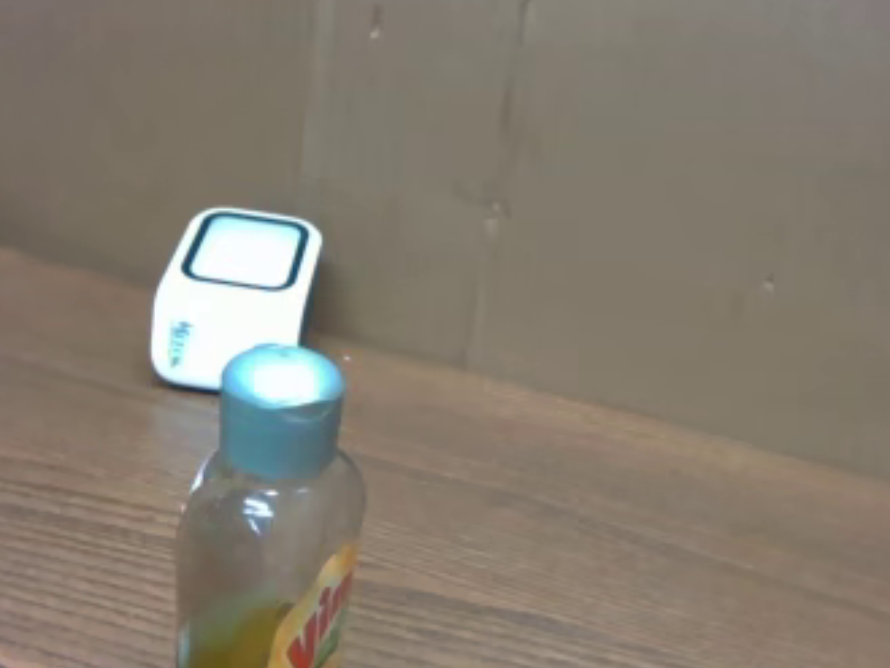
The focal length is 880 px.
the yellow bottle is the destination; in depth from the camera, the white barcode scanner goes closer
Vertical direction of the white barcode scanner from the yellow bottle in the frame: up
